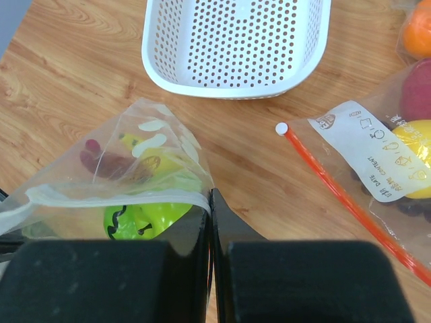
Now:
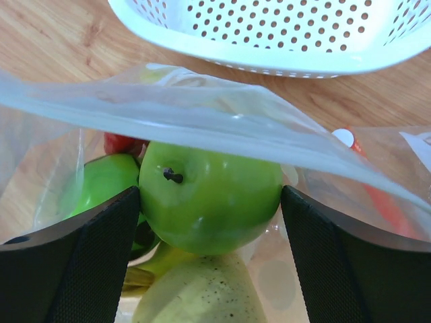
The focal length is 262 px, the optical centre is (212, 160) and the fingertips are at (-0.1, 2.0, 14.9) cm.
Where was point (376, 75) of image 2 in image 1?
[303, 90]
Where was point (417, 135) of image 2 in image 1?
[314, 119]
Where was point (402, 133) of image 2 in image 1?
[308, 119]
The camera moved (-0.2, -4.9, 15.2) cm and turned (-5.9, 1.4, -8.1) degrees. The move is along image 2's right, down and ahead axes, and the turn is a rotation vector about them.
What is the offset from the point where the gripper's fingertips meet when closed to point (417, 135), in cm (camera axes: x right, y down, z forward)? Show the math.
Same point in image 1: (314, 119)
Lens distortion: small
Corrected for the turn = (314, 119) rotated by (5.9, -1.4, 8.1) degrees = (315, 106)
Shift in x = 315 - 417 = -102 px
Pixels from centre = 315 - 212 = 103 px
Depth = (focal length · move right - pixels from centre · move ahead) / shift = (262 · (-0.2) - 103 · 15.2) / (-102) = (-52.4 - 1565.6) / (-102) = -1618 / (-102) = 15.9 cm
Right of the camera ≈ 12.6 cm
Down from the camera ≈ -1.5 cm
Offset = (right, down, depth) - fingertips = (12.6, -1.5, 15.9) - (-0.1, 2.0, 14.9) = (12.7, -3.5, 1.0) cm
Is that point where the fingertips would close? no
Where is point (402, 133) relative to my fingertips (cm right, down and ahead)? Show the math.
Same point in image 1: (308, 119)
Lens distortion: small
Corrected for the turn = (308, 119) rotated by (5.9, -1.4, 8.1) degrees = (309, 105)
Shift in x = 309 - 402 = -93 px
Pixels from centre = 309 - 212 = 97 px
Depth = (focal length · move right - pixels from centre · move ahead) / shift = (262 · (-0.2) - 97 · 15.2) / (-93) = (-52.4 - 1474.4) / (-93) = -1526.8 / (-93) = 16.4 cm
Right of the camera ≈ 12.1 cm
Down from the camera ≈ -1.7 cm
Offset = (right, down, depth) - fingertips = (12.1, -1.7, 16.4) - (-0.1, 2.0, 14.9) = (12.2, -3.7, 1.5) cm
Is that point where the fingertips would close? no
